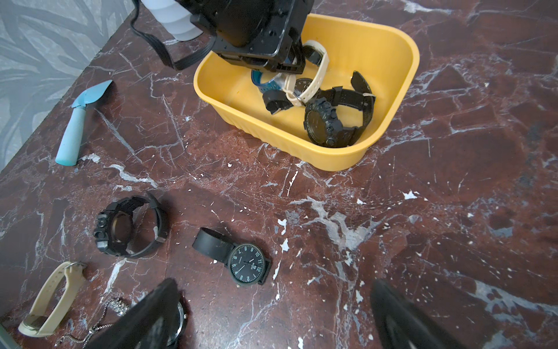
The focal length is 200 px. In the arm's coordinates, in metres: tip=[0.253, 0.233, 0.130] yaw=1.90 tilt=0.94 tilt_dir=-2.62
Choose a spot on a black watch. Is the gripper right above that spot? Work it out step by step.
Black watch: pixel (243, 258)
Going straight down, the gripper lands at: (301, 283)
Offset right in the picture: about -0.062 m
Offset up in the picture: about 0.021 m
Picture right, in the arm's axes = (cos(yaw), sin(yaw)) = (cos(1.90), sin(1.90)) = (-0.323, 0.946)
Picture up, in the arm's axes = (-sin(yaw), cos(yaw)) = (-0.946, -0.323)
Move = offset right * picture right + offset up * picture up = -0.062 * (-0.323, 0.946) + 0.021 * (-0.946, -0.323) = (0.000, -0.065) m
Target = tip + move = (0.253, 0.233) + (0.000, -0.065) = (0.253, 0.168) m
Distance to move = sqrt(0.000^2 + (-0.065)^2) = 0.065 m
Lined up (within 0.02 m)? 0.065 >= 0.02, so no
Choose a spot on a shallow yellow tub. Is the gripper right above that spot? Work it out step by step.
Shallow yellow tub: pixel (376, 50)
Going straight down, the gripper lands at: (301, 283)
Offset right in the picture: about 0.108 m
Offset up in the picture: about 0.235 m
Picture right, in the arm's axes = (cos(yaw), sin(yaw)) = (cos(1.90), sin(1.90)) = (-0.323, 0.946)
Picture up, in the arm's axes = (-sin(yaw), cos(yaw)) = (-0.946, -0.323)
Move = offset right * picture right + offset up * picture up = 0.108 * (-0.323, 0.946) + 0.235 * (-0.946, -0.323) = (-0.257, 0.026) m
Target = tip + move = (0.253, 0.233) + (-0.257, 0.026) = (-0.004, 0.259) m
Distance to move = sqrt((-0.257)^2 + 0.026^2) = 0.258 m
Lined up (within 0.02 m)? 0.258 >= 0.02, so no
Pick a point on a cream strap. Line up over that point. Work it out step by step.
Cream strap: pixel (41, 325)
Going straight down, the gripper lands at: (301, 283)
Offset right in the picture: about -0.302 m
Offset up in the picture: about -0.047 m
Picture right, in the arm's axes = (cos(yaw), sin(yaw)) = (cos(1.90), sin(1.90)) = (-0.323, 0.946)
Picture up, in the arm's axes = (-sin(yaw), cos(yaw)) = (-0.946, -0.323)
Move = offset right * picture right + offset up * picture up = -0.302 * (-0.323, 0.946) + (-0.047) * (-0.946, -0.323) = (0.142, -0.271) m
Target = tip + move = (0.253, 0.233) + (0.142, -0.271) = (0.395, -0.038) m
Distance to move = sqrt(0.142^2 + (-0.271)^2) = 0.306 m
Lined up before the move (within 0.02 m)? 0.306 >= 0.02, so no
